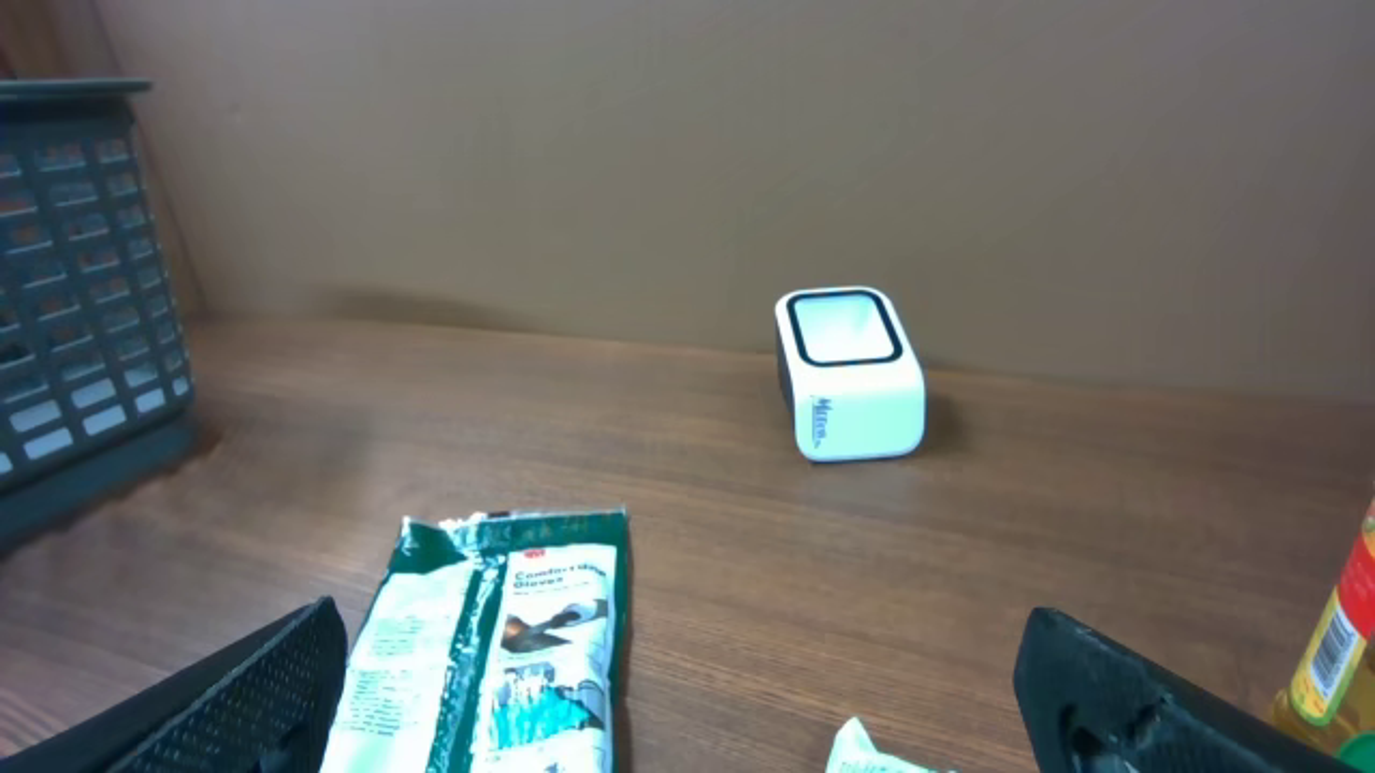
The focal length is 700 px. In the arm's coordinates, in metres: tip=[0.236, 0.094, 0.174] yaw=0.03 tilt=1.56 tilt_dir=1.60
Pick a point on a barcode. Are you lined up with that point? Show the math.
Barcode: at (1339, 640)
Going straight down, the gripper lands: below the image
Gap right in the image: about 0.217 m
Gap up in the image: about 0.109 m
Image right, in the arm's axes = (cos(yaw), sin(yaw)) = (cos(0.03), sin(0.03)) = (1.000, 0.030)
Image up, in the arm's axes = (-sin(yaw), cos(yaw)) = (-0.030, 1.000)
Move = gap right * image right + gap up * image up = 0.217 * (1.000, 0.030) + 0.109 * (-0.030, 1.000) = (0.214, 0.116) m
New position = tip + move = (0.236, 0.094) + (0.214, 0.116) = (0.450, 0.210) m
Length of the move = sqrt(0.214^2 + 0.116^2) = 0.243 m
Lined up (within 0.02 m)? 0.243 >= 0.02, so no
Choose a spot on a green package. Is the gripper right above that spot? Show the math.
Green package: at (484, 677)
Going straight down, the gripper lands: below the image
Gap right in the image: about -0.100 m
Gap up in the image: about 0.152 m
Image right, in the arm's axes = (cos(yaw), sin(yaw)) = (cos(0.03), sin(0.03)) = (1.000, 0.030)
Image up, in the arm's axes = (-sin(yaw), cos(yaw)) = (-0.030, 1.000)
Move = gap right * image right + gap up * image up = -0.100 * (1.000, 0.030) + 0.152 * (-0.030, 1.000) = (-0.105, 0.149) m
New position = tip + move = (0.236, 0.094) + (-0.105, 0.149) = (0.131, 0.243) m
Length of the move = sqrt((-0.105)^2 + 0.149^2) = 0.182 m
Lined up (within 0.02 m)? 0.182 >= 0.02, so no
